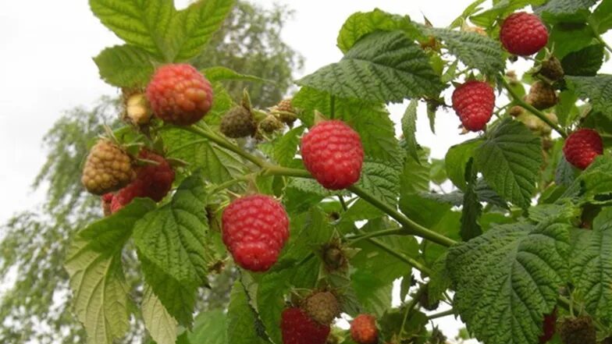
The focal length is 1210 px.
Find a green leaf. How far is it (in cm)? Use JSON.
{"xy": [104, 285], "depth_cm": 38.9}
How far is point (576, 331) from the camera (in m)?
0.428
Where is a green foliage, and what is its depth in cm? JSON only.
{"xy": [378, 70], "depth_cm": 38.3}
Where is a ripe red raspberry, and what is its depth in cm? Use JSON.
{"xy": [255, 231], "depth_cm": 36.9}
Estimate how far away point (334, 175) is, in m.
0.372
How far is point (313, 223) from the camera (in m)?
0.429
